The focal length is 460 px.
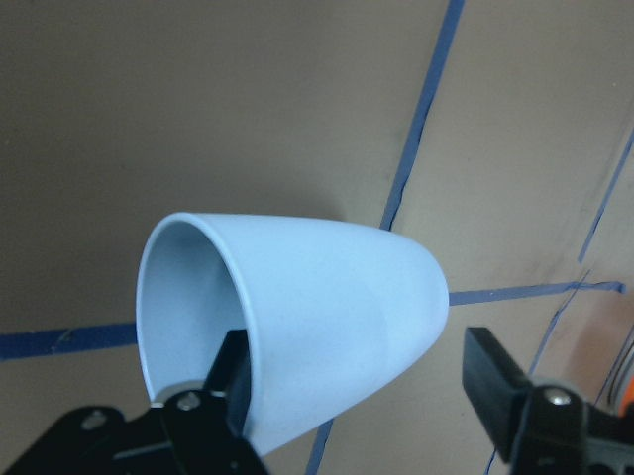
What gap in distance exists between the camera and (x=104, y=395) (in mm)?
183

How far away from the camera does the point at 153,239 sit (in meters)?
0.15

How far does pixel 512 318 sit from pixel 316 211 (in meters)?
0.23

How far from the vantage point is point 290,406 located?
5.08 inches

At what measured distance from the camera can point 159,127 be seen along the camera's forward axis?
157 millimetres

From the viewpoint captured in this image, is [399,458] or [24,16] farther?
[399,458]

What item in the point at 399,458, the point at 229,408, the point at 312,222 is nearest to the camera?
the point at 229,408

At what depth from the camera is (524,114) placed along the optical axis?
0.891 ft

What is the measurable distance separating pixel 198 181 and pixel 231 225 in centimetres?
4.4

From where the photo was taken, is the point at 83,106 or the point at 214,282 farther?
the point at 214,282

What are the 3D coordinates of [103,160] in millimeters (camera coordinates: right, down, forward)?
(-72, -24, 150)

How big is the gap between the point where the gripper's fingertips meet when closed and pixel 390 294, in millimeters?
22

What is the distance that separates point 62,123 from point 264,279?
0.08 m

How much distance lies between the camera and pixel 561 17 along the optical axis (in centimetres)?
25.8

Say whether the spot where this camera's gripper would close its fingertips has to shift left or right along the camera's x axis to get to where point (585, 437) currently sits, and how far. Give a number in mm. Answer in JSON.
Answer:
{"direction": "right", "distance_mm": 40}

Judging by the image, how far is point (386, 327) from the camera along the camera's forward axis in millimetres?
156

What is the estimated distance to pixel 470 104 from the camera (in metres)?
0.24

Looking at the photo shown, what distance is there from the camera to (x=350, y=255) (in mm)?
156

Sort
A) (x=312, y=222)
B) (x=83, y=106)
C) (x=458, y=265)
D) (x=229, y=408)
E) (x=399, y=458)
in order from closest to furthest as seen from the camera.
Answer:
(x=229, y=408) < (x=83, y=106) < (x=312, y=222) < (x=458, y=265) < (x=399, y=458)

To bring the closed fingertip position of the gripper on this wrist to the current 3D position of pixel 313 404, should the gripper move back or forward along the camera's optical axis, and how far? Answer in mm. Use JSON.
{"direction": "back", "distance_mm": 22}

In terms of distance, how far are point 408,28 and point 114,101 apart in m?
0.12

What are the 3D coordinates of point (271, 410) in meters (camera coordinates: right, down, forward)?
(-0.014, 0.046, 0.123)

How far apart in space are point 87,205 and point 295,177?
0.08 m

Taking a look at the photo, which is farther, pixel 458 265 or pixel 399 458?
pixel 399 458

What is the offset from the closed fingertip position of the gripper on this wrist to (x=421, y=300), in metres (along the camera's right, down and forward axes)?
(0.025, -0.014, 0.016)

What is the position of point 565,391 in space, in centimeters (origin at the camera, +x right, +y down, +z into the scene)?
(5.6, 3.7, 10.9)

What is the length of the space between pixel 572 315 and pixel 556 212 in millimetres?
144
